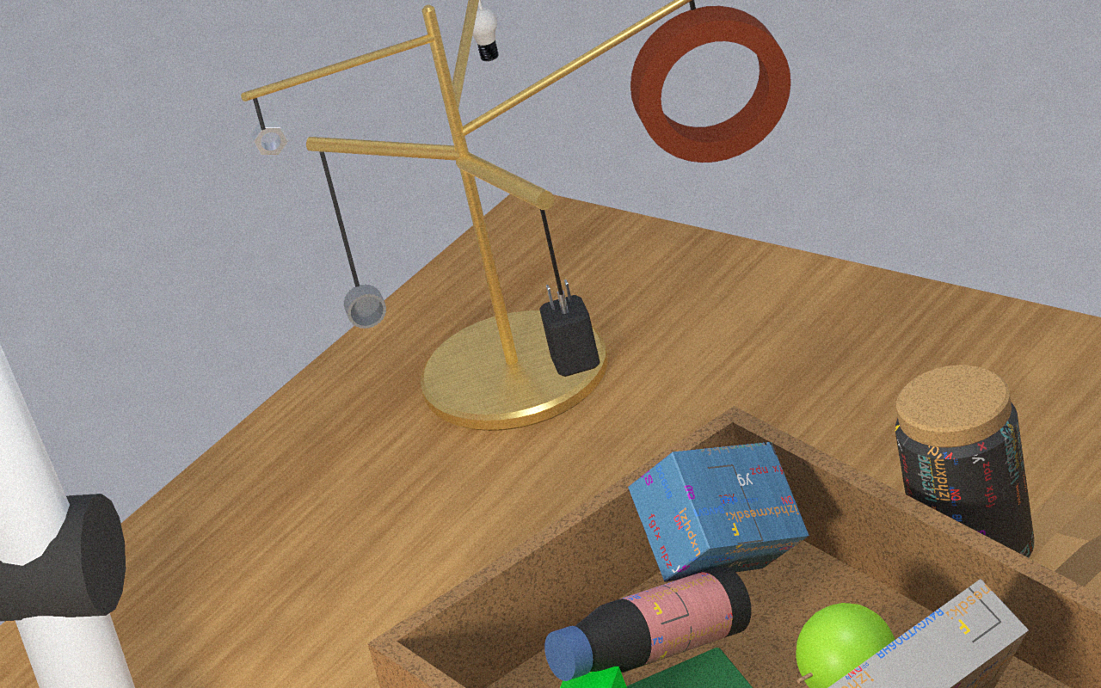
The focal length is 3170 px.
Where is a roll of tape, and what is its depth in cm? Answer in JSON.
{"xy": [738, 126], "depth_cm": 218.3}
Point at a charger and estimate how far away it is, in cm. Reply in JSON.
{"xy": [569, 334], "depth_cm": 212.1}
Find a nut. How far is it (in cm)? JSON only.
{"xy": [270, 147], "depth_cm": 202.3}
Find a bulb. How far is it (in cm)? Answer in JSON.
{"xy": [486, 33], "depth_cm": 229.5}
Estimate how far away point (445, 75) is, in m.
2.123
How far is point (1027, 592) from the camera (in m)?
1.856
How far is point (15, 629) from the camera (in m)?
2.124
